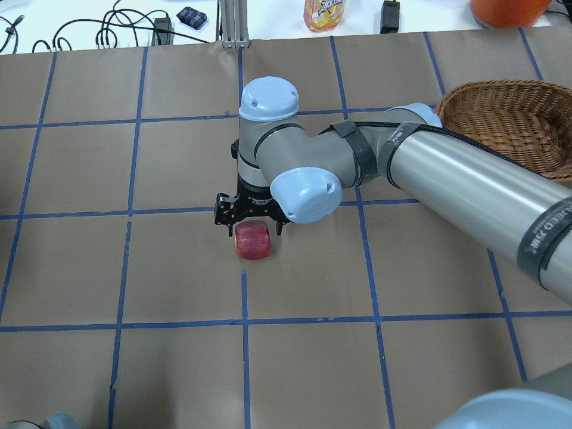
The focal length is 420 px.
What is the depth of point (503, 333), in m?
0.752
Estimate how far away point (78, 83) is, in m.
1.049
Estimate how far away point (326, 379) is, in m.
0.739
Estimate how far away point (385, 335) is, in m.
0.764
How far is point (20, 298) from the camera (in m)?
0.829
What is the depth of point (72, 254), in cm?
86.3
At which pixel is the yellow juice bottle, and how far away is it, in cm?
(319, 15), 114.3 cm
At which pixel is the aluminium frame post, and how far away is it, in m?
(233, 14), 0.973 m
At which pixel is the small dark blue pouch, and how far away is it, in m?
(195, 19), 1.203 m
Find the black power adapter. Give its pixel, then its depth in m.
(389, 11), 1.176 m
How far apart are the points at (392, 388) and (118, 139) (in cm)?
77.0
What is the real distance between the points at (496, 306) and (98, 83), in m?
1.005
